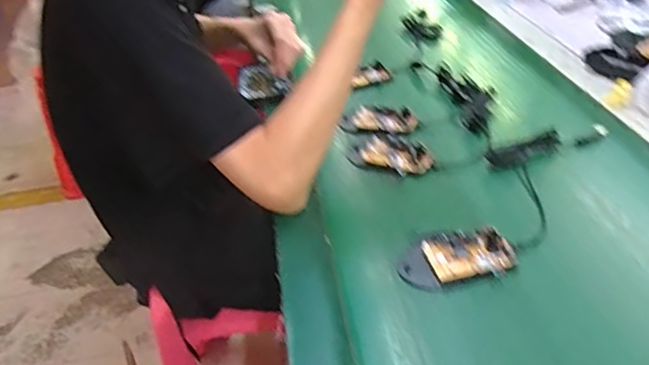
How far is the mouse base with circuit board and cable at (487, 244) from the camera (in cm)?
59.6
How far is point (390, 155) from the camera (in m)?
0.672
